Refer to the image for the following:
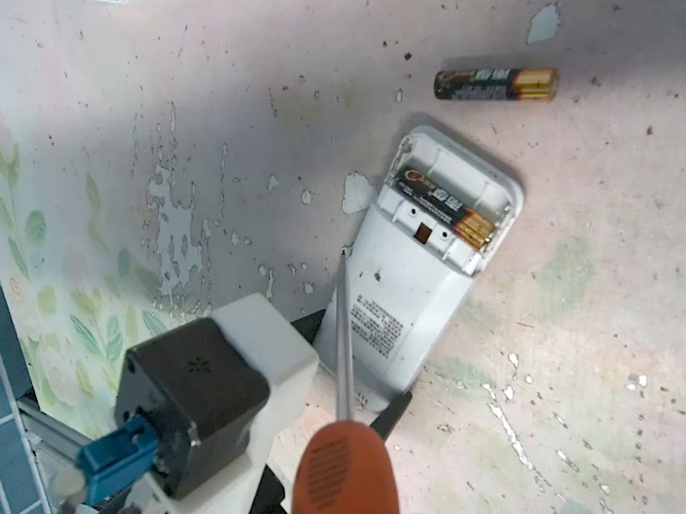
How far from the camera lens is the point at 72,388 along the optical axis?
506 mm

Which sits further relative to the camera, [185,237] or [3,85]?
[3,85]

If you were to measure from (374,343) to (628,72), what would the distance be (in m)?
0.141

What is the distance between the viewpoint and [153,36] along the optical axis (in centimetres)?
28.6

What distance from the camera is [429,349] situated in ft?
0.717

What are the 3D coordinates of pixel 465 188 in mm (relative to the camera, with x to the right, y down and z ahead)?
(50, -26, 199)

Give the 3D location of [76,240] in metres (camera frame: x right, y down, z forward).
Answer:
(-0.223, -0.012, 0.410)

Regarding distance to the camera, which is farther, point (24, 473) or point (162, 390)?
point (24, 473)

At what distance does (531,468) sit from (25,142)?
1.440ft

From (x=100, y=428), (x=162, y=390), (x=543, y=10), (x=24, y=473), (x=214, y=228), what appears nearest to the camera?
(x=162, y=390)

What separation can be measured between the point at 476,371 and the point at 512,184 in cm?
8.3

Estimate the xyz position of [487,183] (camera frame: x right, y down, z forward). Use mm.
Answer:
(57, -27, 193)

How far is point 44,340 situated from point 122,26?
0.351 m

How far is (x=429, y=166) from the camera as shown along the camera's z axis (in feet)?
0.676

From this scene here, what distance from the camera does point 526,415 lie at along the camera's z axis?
0.708 feet

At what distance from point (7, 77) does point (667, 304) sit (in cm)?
47.3

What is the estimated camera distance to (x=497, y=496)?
0.777 feet

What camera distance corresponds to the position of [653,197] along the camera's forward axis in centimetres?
16.6

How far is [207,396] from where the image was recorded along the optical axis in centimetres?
12.0

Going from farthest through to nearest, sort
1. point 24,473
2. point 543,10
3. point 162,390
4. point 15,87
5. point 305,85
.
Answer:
1. point 24,473
2. point 15,87
3. point 305,85
4. point 543,10
5. point 162,390

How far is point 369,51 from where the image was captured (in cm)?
21.1

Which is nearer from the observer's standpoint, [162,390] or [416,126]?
[162,390]

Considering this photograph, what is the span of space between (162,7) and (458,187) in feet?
0.642
